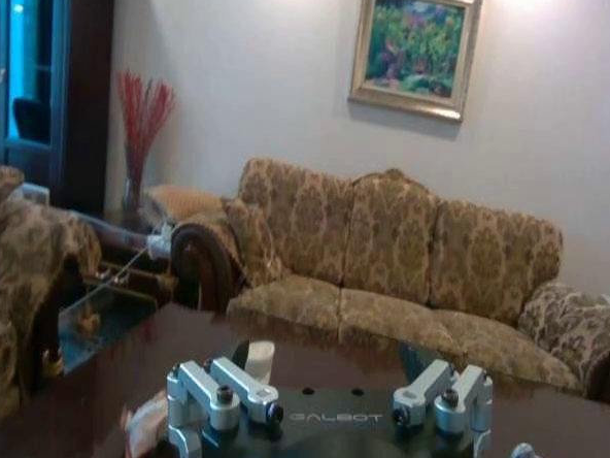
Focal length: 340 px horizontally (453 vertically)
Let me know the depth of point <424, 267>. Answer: 2.01 meters
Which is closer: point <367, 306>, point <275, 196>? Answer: Point <367, 306>
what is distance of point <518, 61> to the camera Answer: 2.19 meters
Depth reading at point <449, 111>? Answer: 2.25 meters
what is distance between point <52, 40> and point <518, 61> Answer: 3.02 meters
